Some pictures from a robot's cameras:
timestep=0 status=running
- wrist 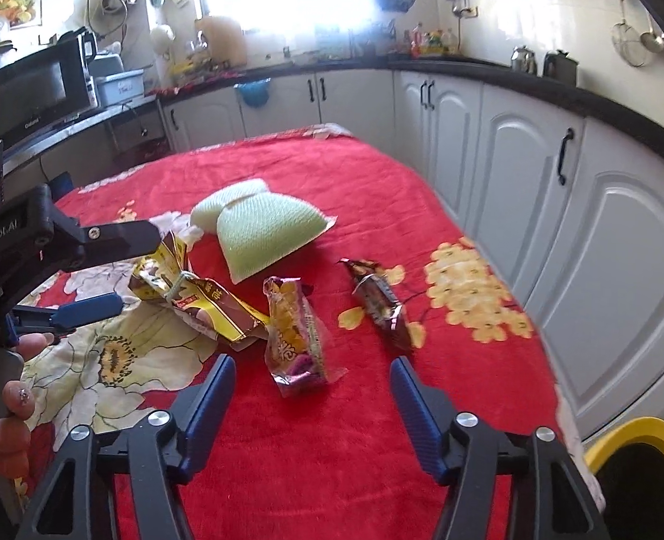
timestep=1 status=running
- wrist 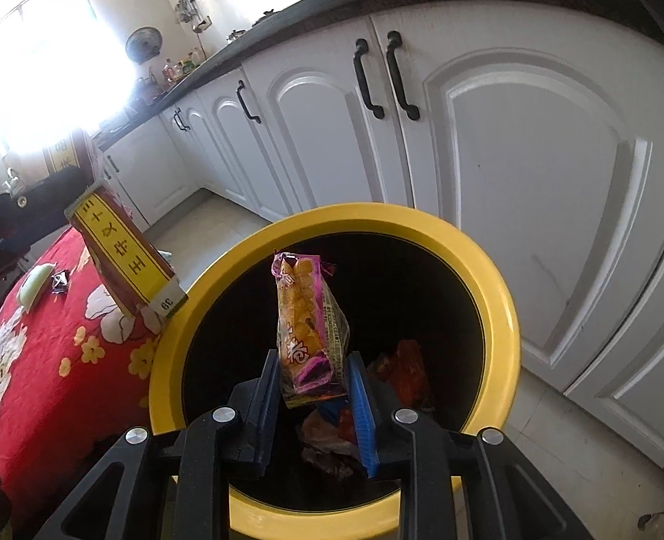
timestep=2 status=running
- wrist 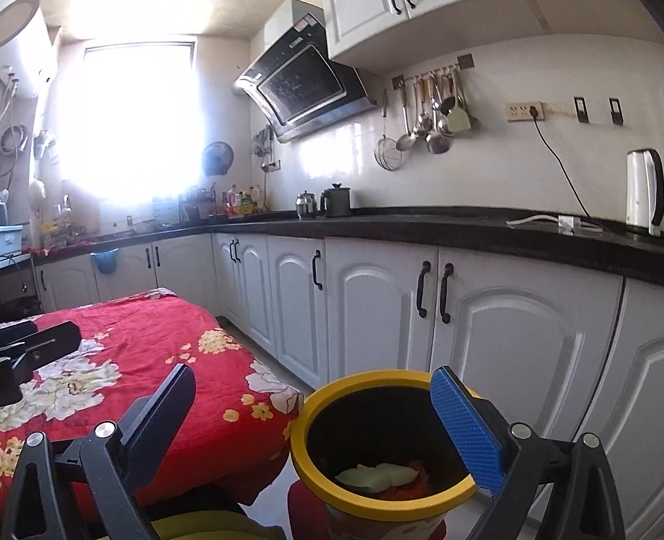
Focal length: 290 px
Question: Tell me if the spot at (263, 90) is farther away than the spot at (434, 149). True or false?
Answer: True.

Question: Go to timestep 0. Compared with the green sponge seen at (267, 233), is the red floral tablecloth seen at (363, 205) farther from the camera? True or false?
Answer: True.

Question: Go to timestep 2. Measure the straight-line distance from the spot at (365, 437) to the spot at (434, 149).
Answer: I get 1110 mm.

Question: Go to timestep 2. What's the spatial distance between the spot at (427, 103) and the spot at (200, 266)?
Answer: Somewhere around 1645 mm.

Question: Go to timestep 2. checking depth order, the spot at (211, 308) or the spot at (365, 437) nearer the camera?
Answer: The spot at (365, 437) is nearer the lens.

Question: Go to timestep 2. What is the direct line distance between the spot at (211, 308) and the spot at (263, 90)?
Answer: That's roughly 1548 mm.

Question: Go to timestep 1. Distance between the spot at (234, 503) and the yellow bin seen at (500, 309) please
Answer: My estimate is 189 mm.

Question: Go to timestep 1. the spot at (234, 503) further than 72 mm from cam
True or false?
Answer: True.

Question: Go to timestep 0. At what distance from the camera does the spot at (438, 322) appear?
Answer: It's roughly 164 mm from the lens.

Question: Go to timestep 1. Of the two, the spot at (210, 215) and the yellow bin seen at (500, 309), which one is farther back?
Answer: The spot at (210, 215) is deeper.

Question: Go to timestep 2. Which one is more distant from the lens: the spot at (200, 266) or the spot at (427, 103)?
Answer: My answer is the spot at (200, 266).

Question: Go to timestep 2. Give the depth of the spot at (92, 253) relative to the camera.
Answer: Looks like 1308 mm.

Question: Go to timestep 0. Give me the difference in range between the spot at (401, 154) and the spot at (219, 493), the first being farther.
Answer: Around 1424 mm, I think.

